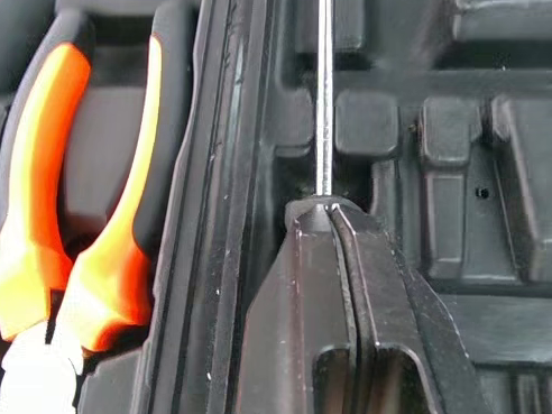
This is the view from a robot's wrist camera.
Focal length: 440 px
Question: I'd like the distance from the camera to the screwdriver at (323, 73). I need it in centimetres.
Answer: Around 13.0 centimetres.

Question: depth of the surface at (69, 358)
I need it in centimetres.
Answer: Around 10.7 centimetres.

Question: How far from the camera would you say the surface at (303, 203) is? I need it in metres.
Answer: Around 0.103 metres.

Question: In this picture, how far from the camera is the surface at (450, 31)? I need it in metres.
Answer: Around 0.129 metres.

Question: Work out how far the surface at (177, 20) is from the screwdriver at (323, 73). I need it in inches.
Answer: Around 1.8 inches.

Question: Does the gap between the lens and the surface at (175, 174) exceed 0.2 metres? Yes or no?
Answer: No.

